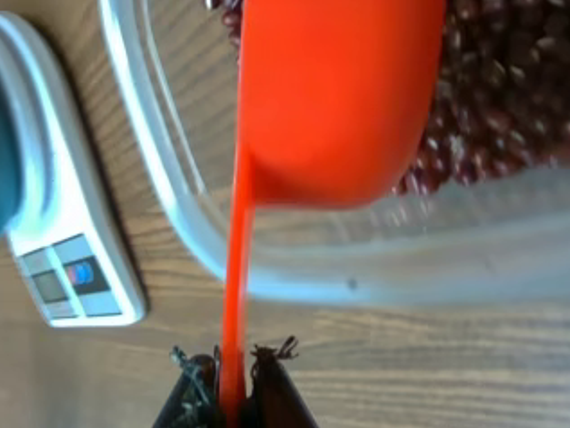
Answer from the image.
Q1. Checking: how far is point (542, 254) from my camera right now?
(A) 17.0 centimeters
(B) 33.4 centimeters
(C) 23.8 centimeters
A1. (A)

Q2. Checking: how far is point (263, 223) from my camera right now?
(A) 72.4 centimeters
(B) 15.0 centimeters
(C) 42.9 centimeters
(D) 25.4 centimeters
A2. (D)

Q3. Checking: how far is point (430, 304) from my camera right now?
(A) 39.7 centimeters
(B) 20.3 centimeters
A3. (B)

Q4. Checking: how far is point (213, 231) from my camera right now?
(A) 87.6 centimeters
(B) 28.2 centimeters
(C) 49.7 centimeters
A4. (B)

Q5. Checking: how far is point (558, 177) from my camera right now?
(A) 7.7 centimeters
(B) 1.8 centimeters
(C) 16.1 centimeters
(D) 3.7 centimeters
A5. (C)

